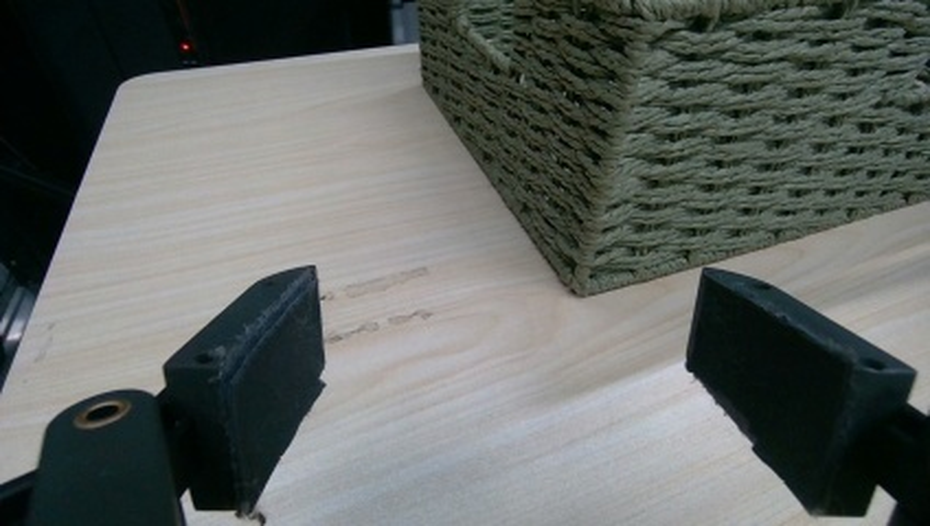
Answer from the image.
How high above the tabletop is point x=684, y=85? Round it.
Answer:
0.09m.
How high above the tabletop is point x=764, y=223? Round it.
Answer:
0.02m.
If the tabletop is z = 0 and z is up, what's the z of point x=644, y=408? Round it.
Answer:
0.00m.
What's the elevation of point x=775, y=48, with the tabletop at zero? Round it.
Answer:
0.10m.
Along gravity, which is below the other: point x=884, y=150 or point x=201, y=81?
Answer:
Point x=201, y=81.
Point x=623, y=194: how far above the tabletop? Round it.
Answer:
0.05m.
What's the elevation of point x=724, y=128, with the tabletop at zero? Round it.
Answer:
0.07m.
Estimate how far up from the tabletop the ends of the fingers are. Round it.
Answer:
0.08m.
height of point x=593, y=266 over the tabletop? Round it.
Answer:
0.02m.
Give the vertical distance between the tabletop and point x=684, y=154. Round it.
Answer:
0.07m.
